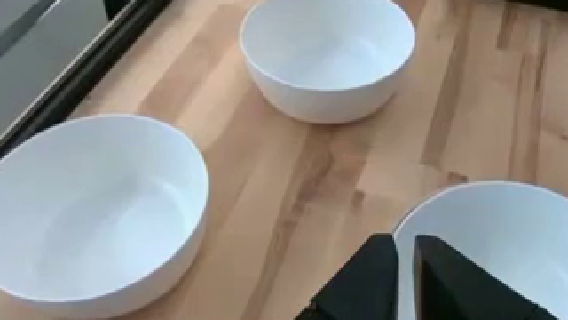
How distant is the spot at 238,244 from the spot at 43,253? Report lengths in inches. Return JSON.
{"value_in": 5.6}

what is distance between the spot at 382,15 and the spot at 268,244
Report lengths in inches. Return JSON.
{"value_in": 10.9}

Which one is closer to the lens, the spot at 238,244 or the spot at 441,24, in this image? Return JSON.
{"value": "spot at 238,244"}

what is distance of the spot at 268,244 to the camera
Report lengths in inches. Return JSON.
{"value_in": 18.0}

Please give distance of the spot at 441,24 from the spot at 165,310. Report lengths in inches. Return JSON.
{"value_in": 16.7}

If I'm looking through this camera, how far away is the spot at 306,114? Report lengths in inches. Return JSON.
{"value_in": 20.7}

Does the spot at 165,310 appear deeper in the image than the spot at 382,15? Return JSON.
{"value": false}

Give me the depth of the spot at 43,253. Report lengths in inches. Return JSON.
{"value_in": 17.7}

